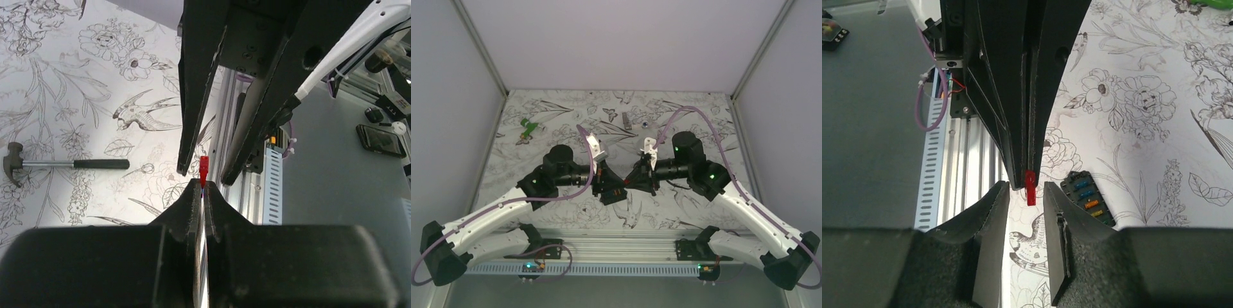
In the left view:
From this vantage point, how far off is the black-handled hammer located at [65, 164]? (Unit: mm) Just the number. 373
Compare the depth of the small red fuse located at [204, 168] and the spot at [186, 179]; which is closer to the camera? small red fuse located at [204, 168]
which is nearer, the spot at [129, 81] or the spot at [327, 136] spot at [129, 81]
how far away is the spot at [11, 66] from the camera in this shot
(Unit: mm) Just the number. 429
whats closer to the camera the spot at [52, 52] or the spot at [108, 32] spot at [52, 52]
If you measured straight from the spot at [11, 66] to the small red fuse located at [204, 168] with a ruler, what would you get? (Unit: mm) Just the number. 469
